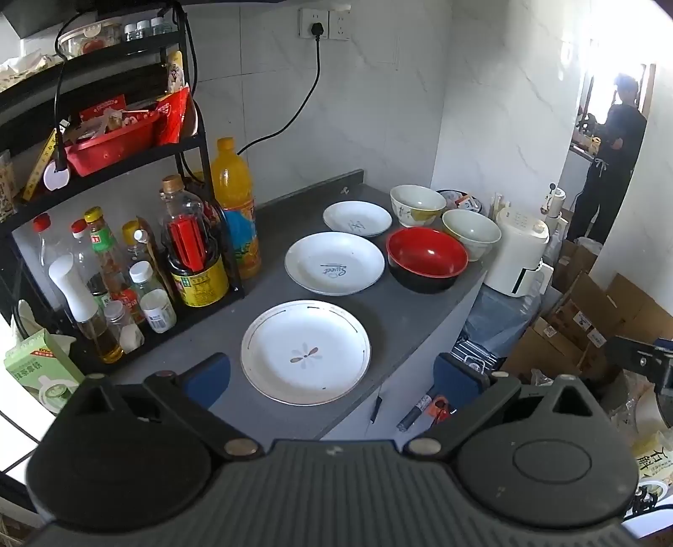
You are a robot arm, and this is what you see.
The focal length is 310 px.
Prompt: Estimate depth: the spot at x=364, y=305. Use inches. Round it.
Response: 23 inches

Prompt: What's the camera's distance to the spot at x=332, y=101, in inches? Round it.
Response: 30 inches

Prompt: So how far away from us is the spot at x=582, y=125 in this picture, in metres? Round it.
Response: 2.05 metres

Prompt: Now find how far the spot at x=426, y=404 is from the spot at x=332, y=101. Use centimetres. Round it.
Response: 116 centimetres

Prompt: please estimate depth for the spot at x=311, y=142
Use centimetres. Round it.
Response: 80 centimetres

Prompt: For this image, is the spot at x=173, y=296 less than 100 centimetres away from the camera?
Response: Yes

